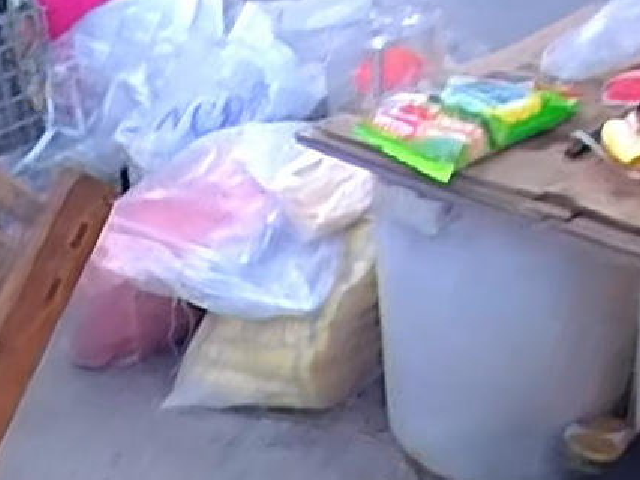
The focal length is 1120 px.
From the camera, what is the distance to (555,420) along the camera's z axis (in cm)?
129.4

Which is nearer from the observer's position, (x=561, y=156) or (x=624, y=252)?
(x=624, y=252)

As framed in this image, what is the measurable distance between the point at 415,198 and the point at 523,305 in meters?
0.163

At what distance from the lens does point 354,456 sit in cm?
150.7

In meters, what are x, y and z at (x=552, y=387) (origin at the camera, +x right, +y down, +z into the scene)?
(0.247, 0.157, 1.216)

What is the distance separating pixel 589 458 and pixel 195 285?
55.2cm

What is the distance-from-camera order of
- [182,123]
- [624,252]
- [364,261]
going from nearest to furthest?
[624,252] < [364,261] < [182,123]

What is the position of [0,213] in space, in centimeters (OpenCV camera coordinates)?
(-28.0, -2.3, 96.7)

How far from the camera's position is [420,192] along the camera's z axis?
1203 mm

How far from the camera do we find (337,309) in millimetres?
1516

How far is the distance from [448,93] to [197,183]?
0.525m

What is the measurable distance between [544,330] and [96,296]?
29.40 inches

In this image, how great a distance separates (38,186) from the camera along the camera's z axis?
6.286 feet

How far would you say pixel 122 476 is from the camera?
59.11 inches

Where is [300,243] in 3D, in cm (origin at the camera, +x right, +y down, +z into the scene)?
(-2.6, 0.5, 150.4)

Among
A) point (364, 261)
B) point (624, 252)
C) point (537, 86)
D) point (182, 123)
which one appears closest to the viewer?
point (624, 252)

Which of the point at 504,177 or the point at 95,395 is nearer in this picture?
the point at 504,177

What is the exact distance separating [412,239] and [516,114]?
0.582 feet

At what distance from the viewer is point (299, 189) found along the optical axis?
5.020 ft

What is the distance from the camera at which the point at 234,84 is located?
1.882m

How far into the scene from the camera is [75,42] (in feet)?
6.364

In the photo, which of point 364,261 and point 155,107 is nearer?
point 364,261

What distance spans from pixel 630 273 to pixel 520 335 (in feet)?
0.526
